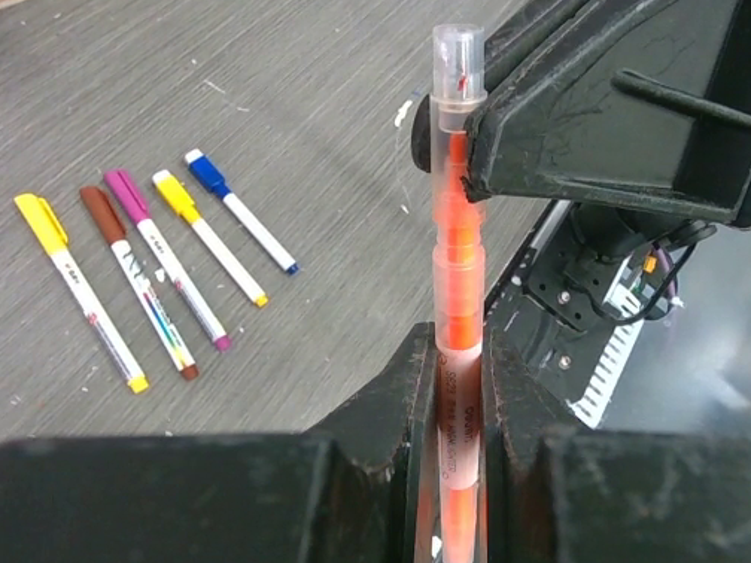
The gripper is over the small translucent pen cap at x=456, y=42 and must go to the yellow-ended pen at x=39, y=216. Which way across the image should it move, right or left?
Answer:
Left.
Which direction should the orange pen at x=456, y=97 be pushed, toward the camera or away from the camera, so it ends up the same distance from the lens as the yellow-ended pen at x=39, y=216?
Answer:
Away from the camera.
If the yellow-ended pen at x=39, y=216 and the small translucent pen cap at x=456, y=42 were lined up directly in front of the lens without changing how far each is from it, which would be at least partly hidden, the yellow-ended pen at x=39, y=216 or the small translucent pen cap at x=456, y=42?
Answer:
The yellow-ended pen.
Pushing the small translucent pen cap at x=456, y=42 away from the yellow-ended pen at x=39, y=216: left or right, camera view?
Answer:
Right.
